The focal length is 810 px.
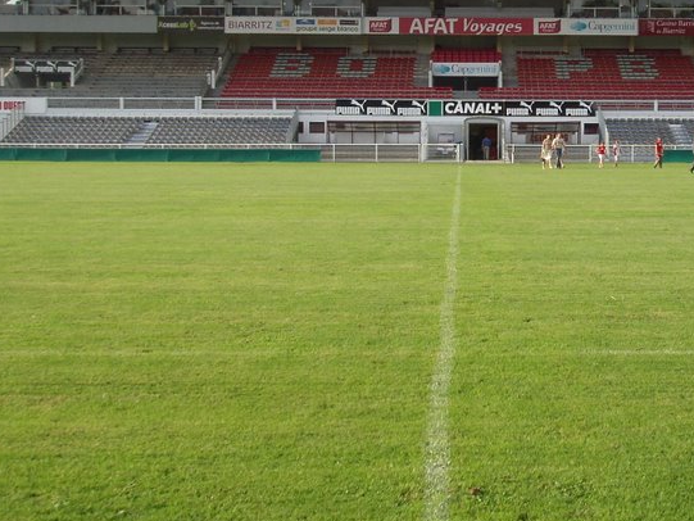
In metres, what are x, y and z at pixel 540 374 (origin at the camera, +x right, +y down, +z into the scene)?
(1.30, 0.76, 5.42)

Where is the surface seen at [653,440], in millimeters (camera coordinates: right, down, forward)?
(1623, 956, 4240)

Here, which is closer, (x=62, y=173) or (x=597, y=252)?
(x=597, y=252)

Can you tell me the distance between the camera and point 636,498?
3.62m

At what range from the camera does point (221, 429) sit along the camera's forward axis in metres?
4.73

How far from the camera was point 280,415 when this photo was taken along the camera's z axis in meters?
4.90

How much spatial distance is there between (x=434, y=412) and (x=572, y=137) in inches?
1771

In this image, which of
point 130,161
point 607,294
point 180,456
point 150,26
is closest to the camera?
point 180,456

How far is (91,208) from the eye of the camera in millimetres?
16643

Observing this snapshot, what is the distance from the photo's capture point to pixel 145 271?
31.0ft

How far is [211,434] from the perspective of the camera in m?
4.66

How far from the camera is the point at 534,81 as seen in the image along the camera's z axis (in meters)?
51.2

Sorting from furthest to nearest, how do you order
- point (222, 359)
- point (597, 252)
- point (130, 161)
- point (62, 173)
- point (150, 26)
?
point (150, 26)
point (130, 161)
point (62, 173)
point (597, 252)
point (222, 359)

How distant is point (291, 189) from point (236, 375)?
53.6 ft

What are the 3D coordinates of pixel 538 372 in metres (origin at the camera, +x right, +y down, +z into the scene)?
(1.29, 0.75, 5.46)

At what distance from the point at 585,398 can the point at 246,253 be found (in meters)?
6.38

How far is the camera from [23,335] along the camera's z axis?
22.4ft

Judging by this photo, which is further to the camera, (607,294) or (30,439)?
(607,294)

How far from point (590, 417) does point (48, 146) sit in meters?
44.3

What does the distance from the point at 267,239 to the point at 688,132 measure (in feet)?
128

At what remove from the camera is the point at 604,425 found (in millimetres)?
4488

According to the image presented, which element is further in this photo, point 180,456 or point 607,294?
point 607,294

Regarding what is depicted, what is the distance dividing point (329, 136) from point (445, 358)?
4429 cm
